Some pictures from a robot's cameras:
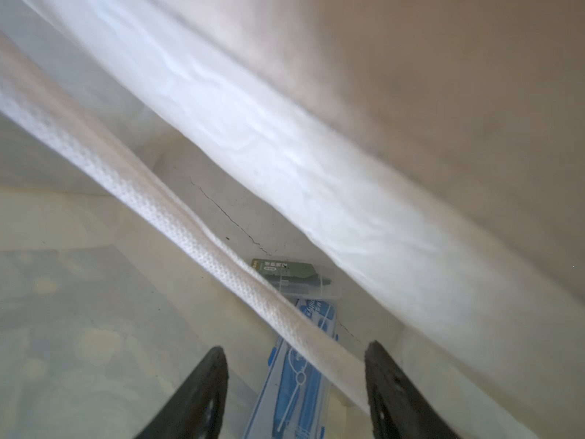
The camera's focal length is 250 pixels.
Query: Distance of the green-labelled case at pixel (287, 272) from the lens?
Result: Roughly 27.1 centimetres
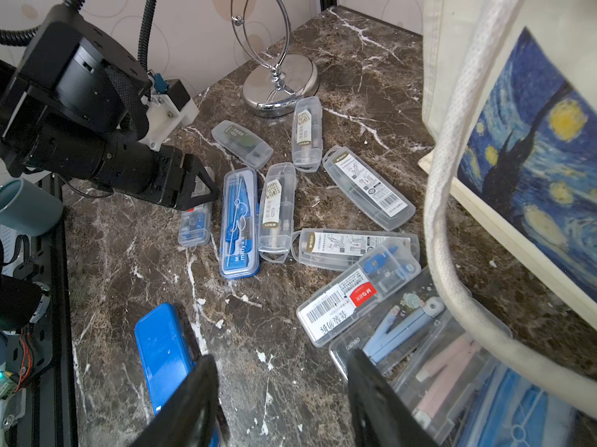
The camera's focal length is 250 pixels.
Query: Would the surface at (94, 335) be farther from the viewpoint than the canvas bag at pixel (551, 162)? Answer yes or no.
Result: Yes
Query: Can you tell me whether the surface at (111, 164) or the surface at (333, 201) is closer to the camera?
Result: The surface at (111, 164)
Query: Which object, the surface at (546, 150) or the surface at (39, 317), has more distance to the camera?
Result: The surface at (39, 317)
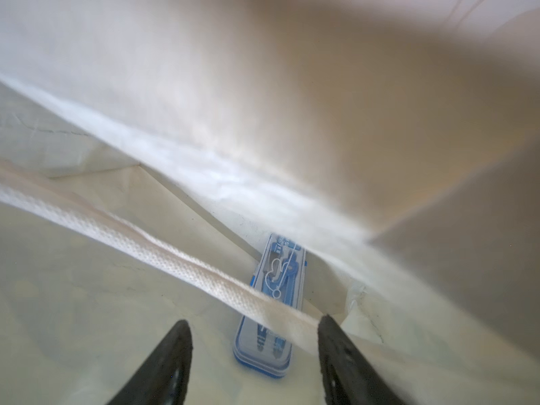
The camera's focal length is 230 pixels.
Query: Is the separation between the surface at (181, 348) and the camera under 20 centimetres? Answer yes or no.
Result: Yes
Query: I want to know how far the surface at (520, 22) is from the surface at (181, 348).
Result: Roughly 27.4 centimetres
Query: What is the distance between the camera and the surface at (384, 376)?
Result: Roughly 15.8 centimetres
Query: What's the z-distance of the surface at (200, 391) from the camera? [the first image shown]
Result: Roughly 7.2 centimetres
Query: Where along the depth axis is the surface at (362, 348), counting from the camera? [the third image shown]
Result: Roughly 16.5 centimetres
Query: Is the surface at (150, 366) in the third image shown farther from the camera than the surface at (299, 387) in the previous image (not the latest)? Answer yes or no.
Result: No
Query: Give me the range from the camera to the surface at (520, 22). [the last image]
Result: Roughly 16.6 centimetres
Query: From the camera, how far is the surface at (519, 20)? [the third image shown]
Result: Roughly 16.6 centimetres
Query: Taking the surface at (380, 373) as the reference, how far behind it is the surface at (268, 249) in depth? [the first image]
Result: Roughly 21.8 centimetres
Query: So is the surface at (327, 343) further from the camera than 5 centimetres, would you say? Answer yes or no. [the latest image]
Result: Yes
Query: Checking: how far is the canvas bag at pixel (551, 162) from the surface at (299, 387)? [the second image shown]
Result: Roughly 25.3 centimetres
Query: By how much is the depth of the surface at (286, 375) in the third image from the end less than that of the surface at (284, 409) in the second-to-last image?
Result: 3.5 centimetres
